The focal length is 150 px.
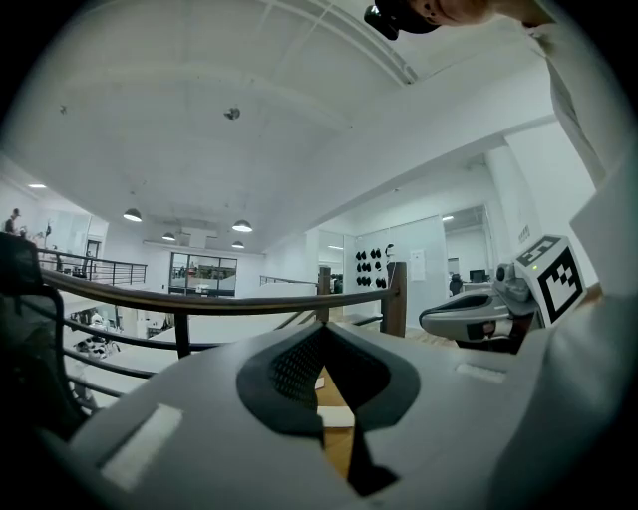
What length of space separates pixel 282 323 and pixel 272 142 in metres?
3.167

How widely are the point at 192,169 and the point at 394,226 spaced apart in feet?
16.390

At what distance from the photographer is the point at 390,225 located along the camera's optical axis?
11.729 ft

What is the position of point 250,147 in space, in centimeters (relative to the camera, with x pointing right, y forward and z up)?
(-133.6, 240.5, 201.0)

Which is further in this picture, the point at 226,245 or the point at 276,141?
the point at 226,245

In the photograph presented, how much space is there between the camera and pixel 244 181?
3265 millimetres

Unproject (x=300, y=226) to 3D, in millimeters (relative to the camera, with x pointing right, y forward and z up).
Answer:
(-416, 3152, 540)

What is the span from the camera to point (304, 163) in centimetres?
299.2

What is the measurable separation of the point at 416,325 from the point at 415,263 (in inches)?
53.50

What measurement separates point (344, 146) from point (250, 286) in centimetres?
518.8

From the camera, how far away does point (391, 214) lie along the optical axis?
139.68 inches

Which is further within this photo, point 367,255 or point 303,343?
point 367,255

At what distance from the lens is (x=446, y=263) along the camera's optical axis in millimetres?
2422

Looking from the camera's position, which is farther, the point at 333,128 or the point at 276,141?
the point at 276,141

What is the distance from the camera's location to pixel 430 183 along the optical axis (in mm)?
2662

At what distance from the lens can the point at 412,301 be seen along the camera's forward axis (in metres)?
2.914

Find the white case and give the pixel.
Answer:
[335,417]

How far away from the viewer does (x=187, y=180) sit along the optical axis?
2.842 m
